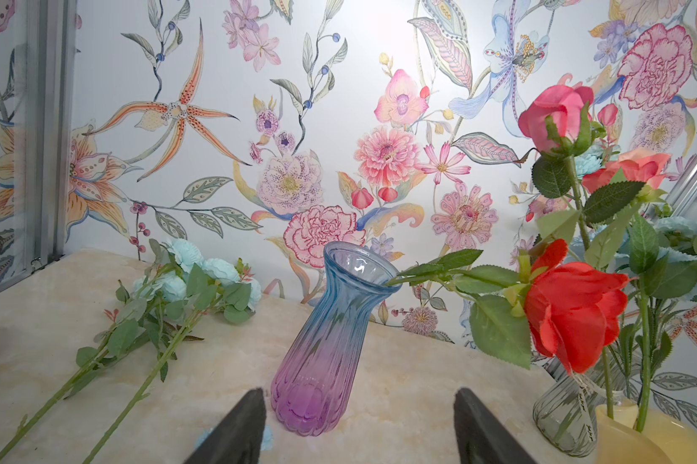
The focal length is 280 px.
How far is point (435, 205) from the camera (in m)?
0.59
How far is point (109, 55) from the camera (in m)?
0.42
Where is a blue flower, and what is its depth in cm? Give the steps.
Location: (186, 253)
Opposite edges: (173, 239), (194, 264)
Size in pixels = sqrt((194 - 173)**2 + (264 - 239)**2) = 33 px
Physical size ~ 4.6 cm
Distance from the camera = focal length * physical size / size in pixels = 280 * 4.6 / 33 = 39.0 cm
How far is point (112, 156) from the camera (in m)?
0.47
